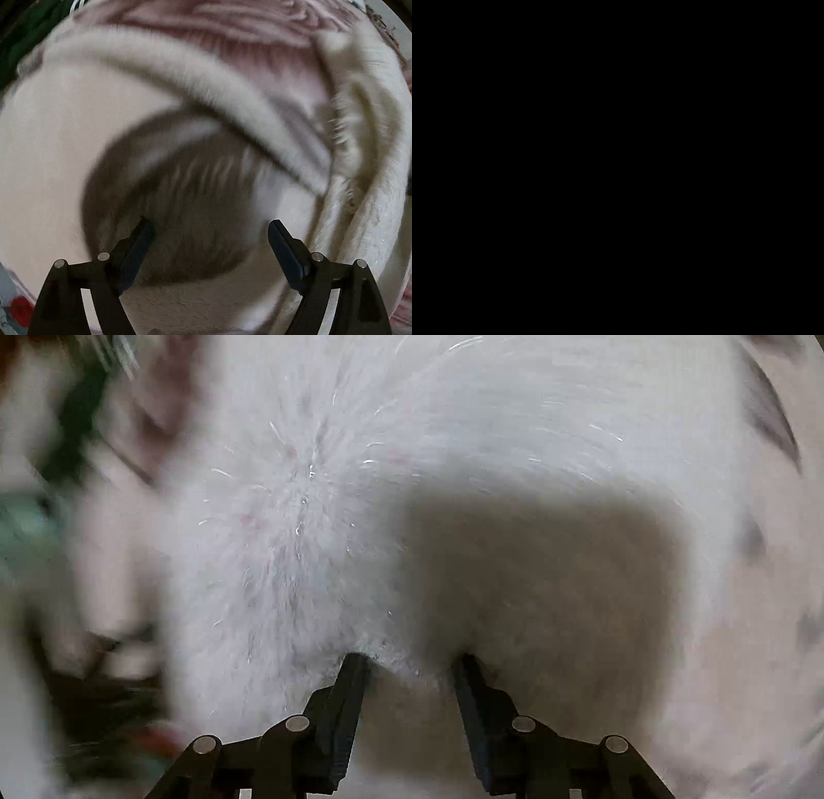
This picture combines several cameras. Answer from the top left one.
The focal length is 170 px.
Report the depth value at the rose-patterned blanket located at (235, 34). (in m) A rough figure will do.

0.13 m.

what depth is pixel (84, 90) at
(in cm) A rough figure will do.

11 cm.

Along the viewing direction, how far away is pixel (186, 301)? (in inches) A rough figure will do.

4 in.

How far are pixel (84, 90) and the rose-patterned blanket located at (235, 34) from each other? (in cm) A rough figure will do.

14 cm.

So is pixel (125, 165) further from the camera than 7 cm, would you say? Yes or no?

Yes.

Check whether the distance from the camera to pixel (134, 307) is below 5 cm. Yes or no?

No.

